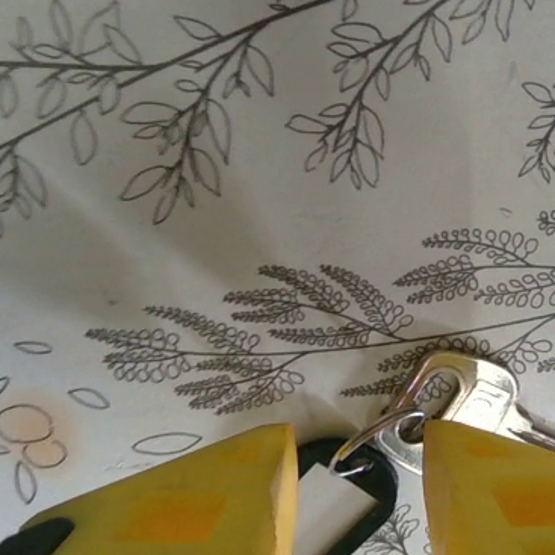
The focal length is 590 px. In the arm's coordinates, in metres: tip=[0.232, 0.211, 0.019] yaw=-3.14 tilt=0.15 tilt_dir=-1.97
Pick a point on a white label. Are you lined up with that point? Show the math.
White label: pixel (331, 504)
Where the gripper would land: (359, 420)
Gap right in the image ≈ -0.006 m
Gap up in the image ≈ -0.019 m
Image right, in the arm's axes = (cos(yaw), sin(yaw)) = (cos(-3.14), sin(-3.14)) = (-1.000, -0.002)
Image up, in the arm's axes = (-sin(yaw), cos(yaw)) = (0.002, -1.000)
Move = gap right * image right + gap up * image up = -0.006 * (-1.000, -0.002) + (-0.019) * (0.002, -1.000) = (0.006, 0.019) m
Goal = tip + move = (0.232, 0.211) + (0.006, 0.019) = (0.238, 0.230) m
Distance to move = sqrt(0.006^2 + 0.019^2) = 0.01992 m
Lined up (within 0.02 m)? 0.01992 < 0.02, so yes
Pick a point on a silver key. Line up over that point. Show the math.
Silver key: pixel (483, 403)
Where the gripper would land: (359, 420)
Gap right in the image ≈ 0.021 m
Gap up in the image ≈ 0.001 m
Image right, in the arm's axes = (cos(yaw), sin(yaw)) = (cos(-3.14), sin(-3.14)) = (-1.000, -0.002)
Image up, in the arm's axes = (-sin(yaw), cos(yaw)) = (0.002, -1.000)
Move = gap right * image right + gap up * image up = 0.021 * (-1.000, -0.002) + 0.001 * (0.002, -1.000) = (-0.021, -0.001) m
Goal = tip + move = (0.232, 0.211) + (-0.021, -0.001) = (0.211, 0.210) m
Distance to move = sqrt((-0.021)^2 + (-0.001)^2) = 0.021 m
Lined up already (within 0.02 m)? 0.021 >= 0.02, so no
